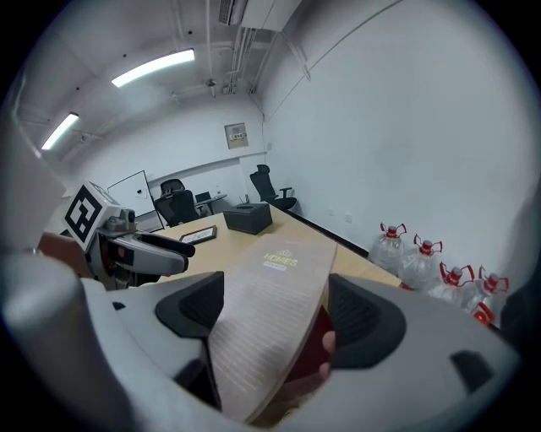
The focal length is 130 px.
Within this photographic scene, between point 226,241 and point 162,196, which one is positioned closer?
point 226,241

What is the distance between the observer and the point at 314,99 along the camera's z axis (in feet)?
3.730

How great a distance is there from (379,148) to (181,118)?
345.0cm

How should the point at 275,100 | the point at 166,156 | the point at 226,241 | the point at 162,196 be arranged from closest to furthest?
the point at 226,241
the point at 162,196
the point at 275,100
the point at 166,156

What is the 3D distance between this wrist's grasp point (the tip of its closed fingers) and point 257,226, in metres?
0.405

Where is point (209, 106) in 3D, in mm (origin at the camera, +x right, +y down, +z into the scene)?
(-1442, -2316, 2148)

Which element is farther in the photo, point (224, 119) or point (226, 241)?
point (224, 119)

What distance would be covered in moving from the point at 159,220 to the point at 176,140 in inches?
70.90

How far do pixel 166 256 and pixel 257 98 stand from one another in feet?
11.849

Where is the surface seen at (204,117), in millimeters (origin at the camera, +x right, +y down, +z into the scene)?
(-1533, -2047, 2188)

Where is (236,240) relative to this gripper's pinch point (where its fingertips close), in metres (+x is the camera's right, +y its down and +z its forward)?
(-0.147, 0.063, 0.387)

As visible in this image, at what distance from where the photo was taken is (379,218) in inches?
36.46

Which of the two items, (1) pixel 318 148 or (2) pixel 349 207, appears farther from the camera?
(1) pixel 318 148

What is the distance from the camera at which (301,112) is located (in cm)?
142.7

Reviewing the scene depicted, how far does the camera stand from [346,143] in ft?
3.370

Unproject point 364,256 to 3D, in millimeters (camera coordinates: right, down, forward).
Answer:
(960, 478, 1149)

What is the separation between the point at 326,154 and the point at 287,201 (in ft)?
3.524

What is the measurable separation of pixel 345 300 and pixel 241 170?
3047 millimetres

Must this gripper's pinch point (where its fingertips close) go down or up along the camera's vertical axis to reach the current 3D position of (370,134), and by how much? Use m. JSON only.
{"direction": "up", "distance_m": 0.660}

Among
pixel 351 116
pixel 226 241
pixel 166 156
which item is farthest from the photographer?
pixel 166 156

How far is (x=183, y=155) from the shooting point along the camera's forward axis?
2258mm

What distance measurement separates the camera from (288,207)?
214.7cm

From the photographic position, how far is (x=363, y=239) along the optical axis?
1.146 metres

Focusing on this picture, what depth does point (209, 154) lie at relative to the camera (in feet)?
8.045

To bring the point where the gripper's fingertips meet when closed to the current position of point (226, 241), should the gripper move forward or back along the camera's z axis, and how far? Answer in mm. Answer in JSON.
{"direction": "forward", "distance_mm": 386}

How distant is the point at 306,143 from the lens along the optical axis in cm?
156.9

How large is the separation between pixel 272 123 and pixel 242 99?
1084 mm
